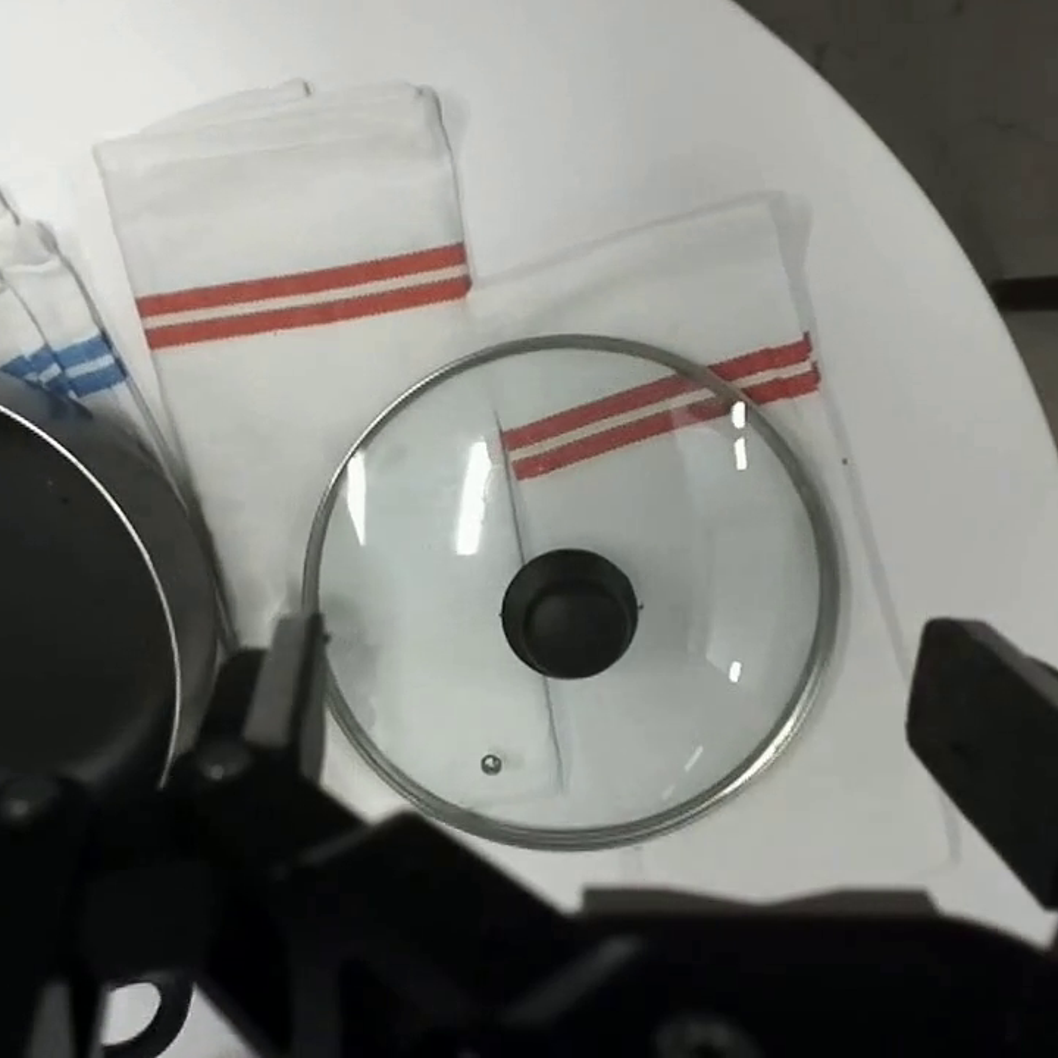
Can I get the width of the black knob at pixel (569,604)? Give it in cm. Round it.
6 centimeters

Let me know the depth of the black knob at pixel (569,604). Give it in cm. Round it.
47 centimeters

